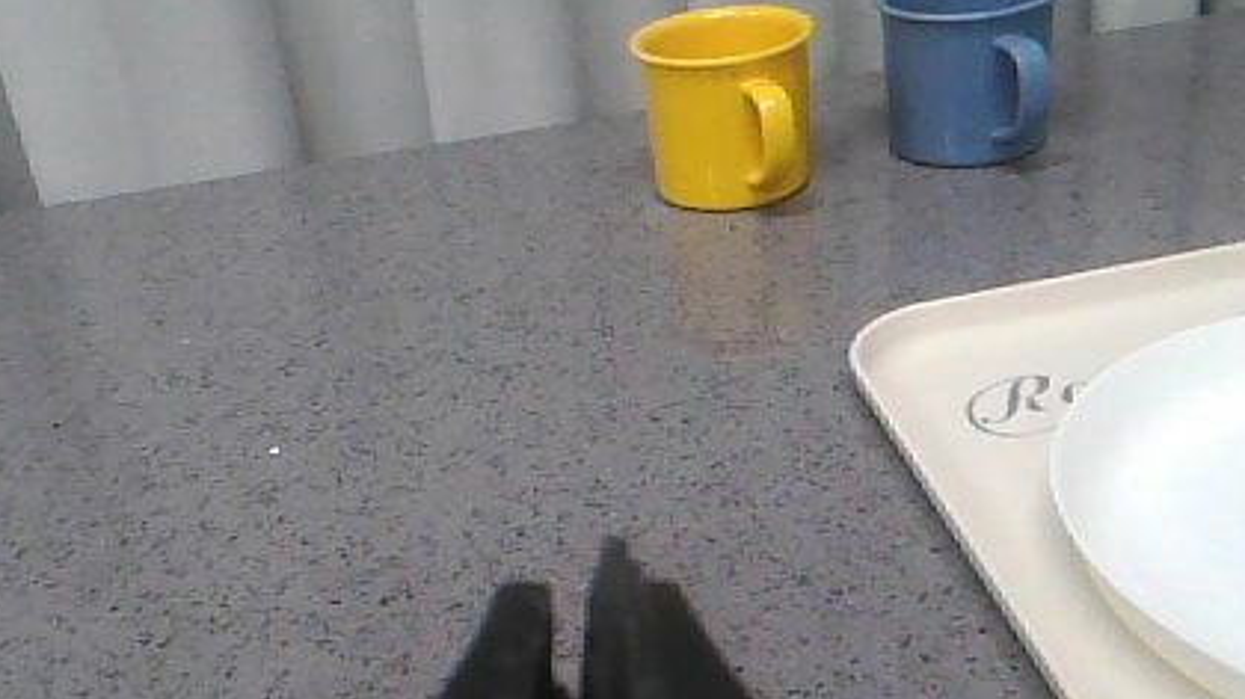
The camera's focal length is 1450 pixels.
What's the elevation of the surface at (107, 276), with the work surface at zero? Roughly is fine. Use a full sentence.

Measured up from the work surface, the surface at (107, 276) is at 0 cm.

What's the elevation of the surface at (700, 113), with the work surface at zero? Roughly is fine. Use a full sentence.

Relative to the work surface, the height of the surface at (700, 113) is 4 cm.

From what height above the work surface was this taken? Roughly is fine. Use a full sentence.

The lens's height over the work surface is 24 cm.

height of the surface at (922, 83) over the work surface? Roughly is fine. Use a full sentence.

Measured up from the work surface, the surface at (922, 83) is at 4 cm.

